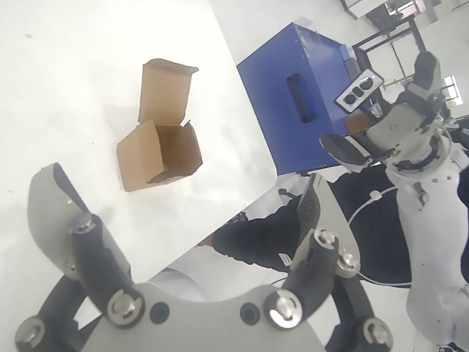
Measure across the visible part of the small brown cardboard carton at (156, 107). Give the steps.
Actual size ≈ 16.2 cm
Edges: (155, 59), (160, 184)
Size in pixels = √((160 − 155)² + (184 − 59)²) = 125 px
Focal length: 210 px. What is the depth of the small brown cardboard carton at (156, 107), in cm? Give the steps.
Distance = focal length × actual size ÷ size in pixels = 210 × 16.2 ÷ 125 = 27.2 cm
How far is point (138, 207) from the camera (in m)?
0.350
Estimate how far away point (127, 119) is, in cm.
37.3
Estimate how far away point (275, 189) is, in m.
1.789
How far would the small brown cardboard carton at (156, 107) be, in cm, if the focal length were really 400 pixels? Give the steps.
Distance = focal length × actual size ÷ size in pixels = 400 × 16.2 ÷ 125 = 51.8 cm
